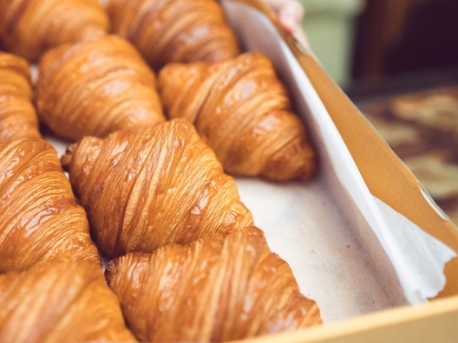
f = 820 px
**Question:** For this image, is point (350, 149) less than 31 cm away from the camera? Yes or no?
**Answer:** no

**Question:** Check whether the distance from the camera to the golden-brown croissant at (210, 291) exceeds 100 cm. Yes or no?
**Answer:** no

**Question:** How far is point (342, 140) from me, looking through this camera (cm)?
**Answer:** 67 cm from the camera.

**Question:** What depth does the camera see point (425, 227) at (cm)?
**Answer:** Close to 59 cm.

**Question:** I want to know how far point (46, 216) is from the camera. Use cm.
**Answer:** Roughly 61 cm from the viewpoint.

